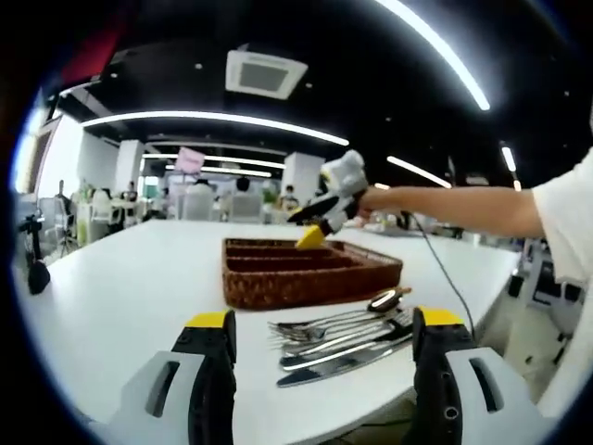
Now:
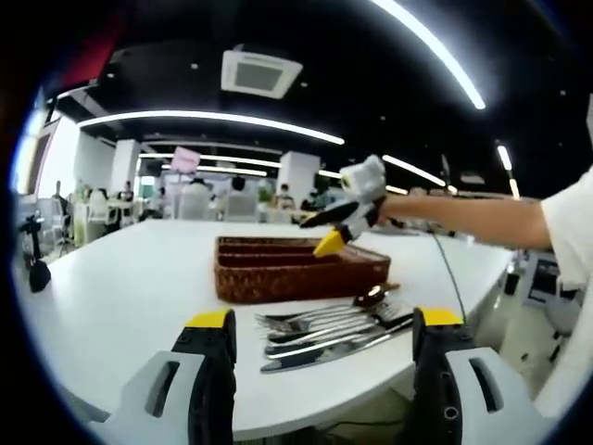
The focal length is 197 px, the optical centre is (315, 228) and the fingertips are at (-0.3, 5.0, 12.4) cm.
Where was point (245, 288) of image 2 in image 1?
[255, 294]
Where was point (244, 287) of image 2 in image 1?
[254, 293]
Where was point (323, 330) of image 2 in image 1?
[339, 338]
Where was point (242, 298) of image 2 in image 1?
[252, 304]
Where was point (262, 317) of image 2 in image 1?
[275, 325]
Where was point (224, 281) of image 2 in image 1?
[233, 286]
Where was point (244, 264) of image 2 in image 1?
[253, 268]
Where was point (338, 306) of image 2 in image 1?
[352, 312]
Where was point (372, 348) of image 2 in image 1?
[389, 356]
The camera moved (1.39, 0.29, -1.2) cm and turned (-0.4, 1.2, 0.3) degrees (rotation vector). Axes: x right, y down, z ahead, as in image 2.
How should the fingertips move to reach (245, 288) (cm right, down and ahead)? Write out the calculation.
Match in image 1: (255, 294)
Lens distortion: small
Corrected for the turn = (255, 294) rotated by (0.4, -1.2, -0.3) degrees = (251, 293)
Parallax in x = 251 - 245 = 6 px, too small to triangulate
Estimated depth ~ 25.5 cm
Right of the camera ~ -9.9 cm
Down from the camera ~ 8.4 cm
Offset = (right, down, depth) - fingertips = (-9.9, 8.4, 25.5) - (-0.3, 5.0, 12.4) = (-9.6, 3.4, 13.1) cm
Is that point where the fingertips would close? no
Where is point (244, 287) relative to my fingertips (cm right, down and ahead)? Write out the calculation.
Match in image 1: (254, 293)
Lens distortion: small
Corrected for the turn = (254, 293) rotated by (0.4, -1.2, -0.3) degrees = (250, 292)
Parallax in x = 250 - 244 = 6 px, too small to triangulate
Estimated depth ~ 25.4 cm
Right of the camera ~ -10.0 cm
Down from the camera ~ 8.3 cm
Offset = (right, down, depth) - fingertips = (-10.0, 8.3, 25.4) - (-0.3, 5.0, 12.4) = (-9.7, 3.3, 13.0) cm
Is that point where the fingertips would close? no
